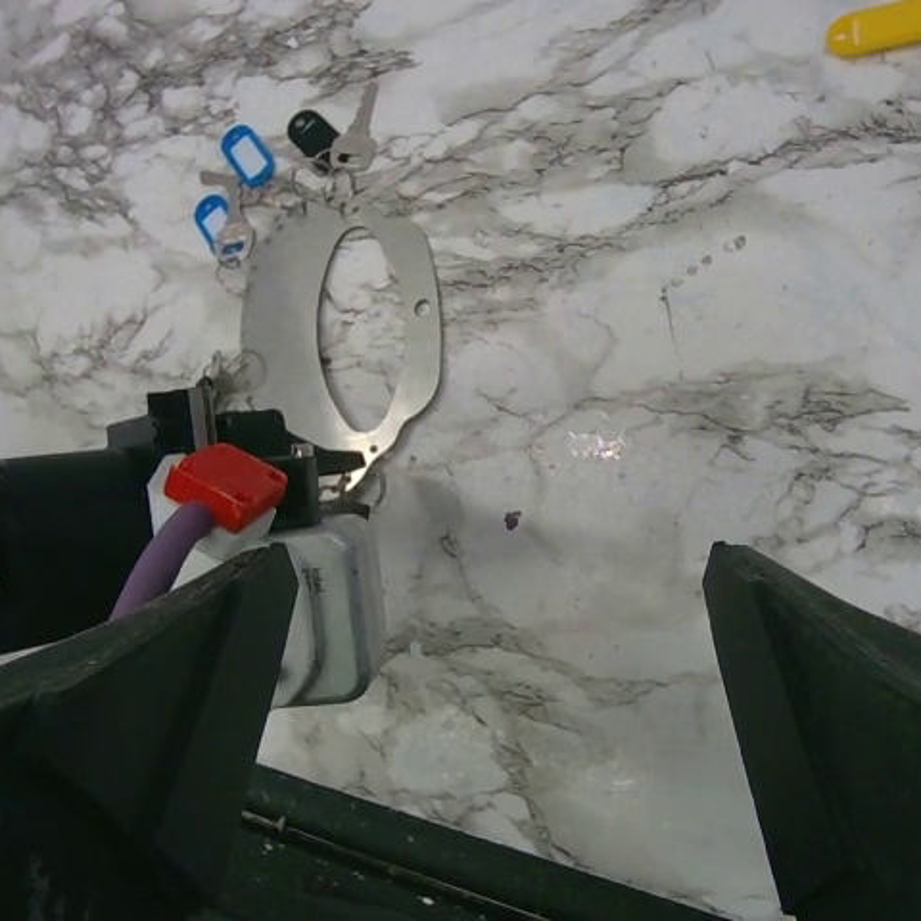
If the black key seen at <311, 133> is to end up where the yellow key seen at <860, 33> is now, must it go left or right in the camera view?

right

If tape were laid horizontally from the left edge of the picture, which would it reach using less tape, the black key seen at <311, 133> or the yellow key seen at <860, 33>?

the black key

